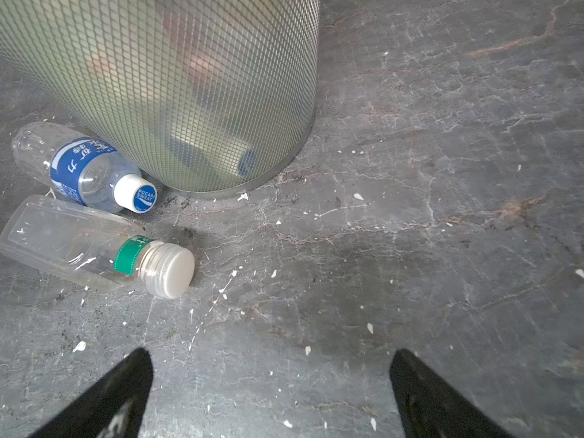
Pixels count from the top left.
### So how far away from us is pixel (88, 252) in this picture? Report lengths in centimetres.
18 cm

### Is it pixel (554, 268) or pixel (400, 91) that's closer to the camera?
Pixel (554, 268)

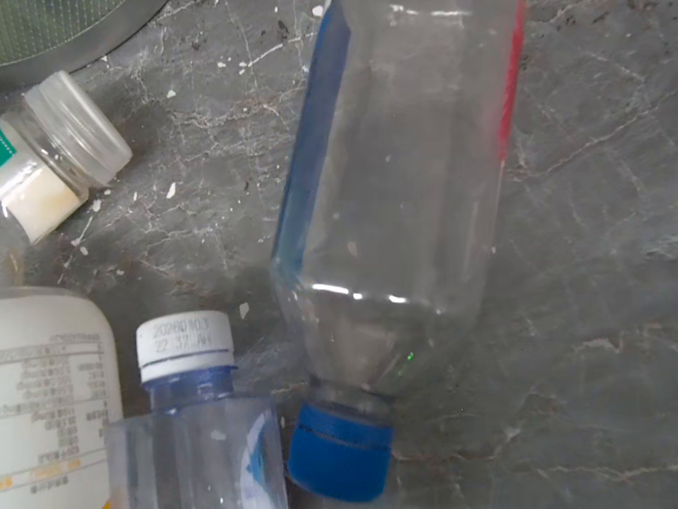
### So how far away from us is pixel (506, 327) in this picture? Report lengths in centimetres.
17 cm

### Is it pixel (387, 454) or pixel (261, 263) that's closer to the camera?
Pixel (387, 454)

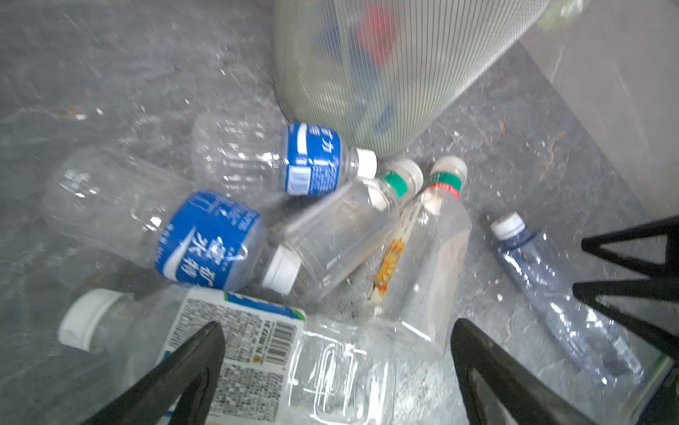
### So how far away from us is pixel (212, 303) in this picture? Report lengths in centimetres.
14 cm

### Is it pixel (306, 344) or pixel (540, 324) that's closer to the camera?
Pixel (306, 344)

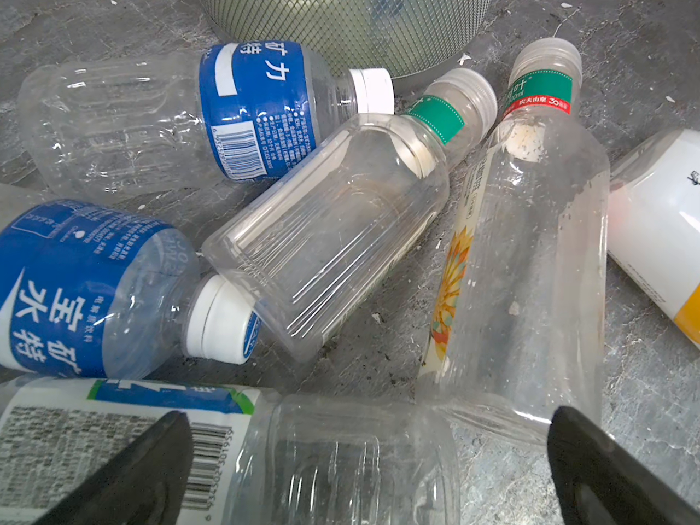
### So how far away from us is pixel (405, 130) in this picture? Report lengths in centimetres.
17 cm

